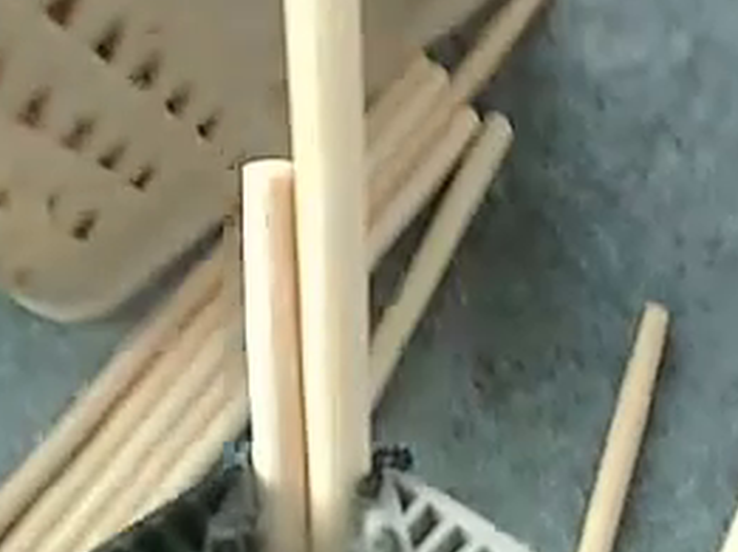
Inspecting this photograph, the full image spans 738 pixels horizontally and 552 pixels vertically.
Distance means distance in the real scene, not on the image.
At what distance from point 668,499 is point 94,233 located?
0.399ft

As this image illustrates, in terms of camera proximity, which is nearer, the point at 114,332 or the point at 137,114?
the point at 137,114

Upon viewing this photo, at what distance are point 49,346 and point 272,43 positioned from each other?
0.306 ft

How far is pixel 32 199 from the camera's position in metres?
0.219

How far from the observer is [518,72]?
26.4 cm

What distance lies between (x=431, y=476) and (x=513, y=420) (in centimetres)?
2.0

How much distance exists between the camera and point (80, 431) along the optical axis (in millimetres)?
269

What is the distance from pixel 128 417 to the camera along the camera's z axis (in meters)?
0.266

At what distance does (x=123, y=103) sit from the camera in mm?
210

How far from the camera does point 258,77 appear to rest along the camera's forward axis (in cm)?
23.5

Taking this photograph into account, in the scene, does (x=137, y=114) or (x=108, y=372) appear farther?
(x=108, y=372)

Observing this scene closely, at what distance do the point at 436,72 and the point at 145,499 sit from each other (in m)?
0.107

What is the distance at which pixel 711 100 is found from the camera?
25.5cm

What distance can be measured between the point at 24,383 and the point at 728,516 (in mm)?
149

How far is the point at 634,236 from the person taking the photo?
254 mm

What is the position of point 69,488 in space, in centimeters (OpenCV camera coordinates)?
(-6.3, 4.5, 26.6)

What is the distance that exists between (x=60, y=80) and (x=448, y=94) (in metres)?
0.093

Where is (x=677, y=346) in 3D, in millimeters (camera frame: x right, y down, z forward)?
(59, 14, 249)

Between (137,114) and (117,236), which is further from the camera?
(117,236)

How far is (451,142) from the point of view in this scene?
259mm

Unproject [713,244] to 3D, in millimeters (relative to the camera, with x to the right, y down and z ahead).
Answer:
(67, -6, 250)
